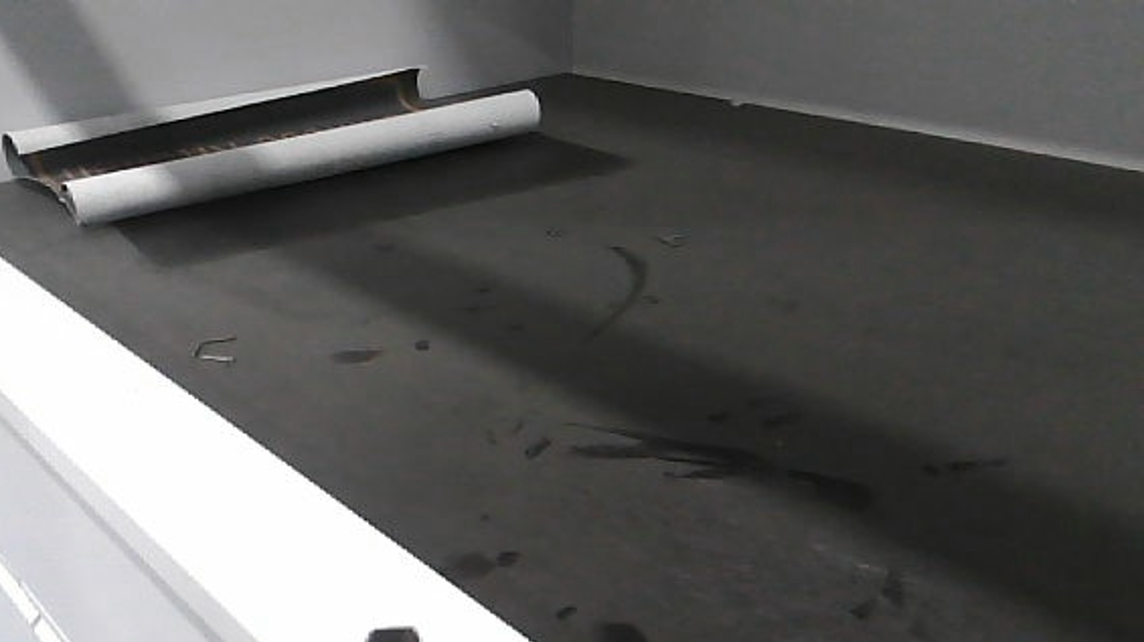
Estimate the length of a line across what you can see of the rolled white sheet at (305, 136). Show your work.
Actual span ≈ 44.3 cm
Edges: (28, 182), (538, 99)
Span in pixels = sqrt((538 - 28)^2 + (182 - 99)^2) = 517 px
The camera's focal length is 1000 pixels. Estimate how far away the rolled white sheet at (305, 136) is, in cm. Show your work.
Distance from the camera = focal length * actual span / span in pixels = 1000 * 44.3 / 517 = 85.7 cm
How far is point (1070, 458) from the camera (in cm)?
43.4
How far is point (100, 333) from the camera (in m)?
0.525
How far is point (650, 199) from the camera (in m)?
0.774
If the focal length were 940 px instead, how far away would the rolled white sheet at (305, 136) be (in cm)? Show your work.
Distance from the camera = focal length * actual span / span in pixels = 940 * 44.3 / 517 = 80.5 cm
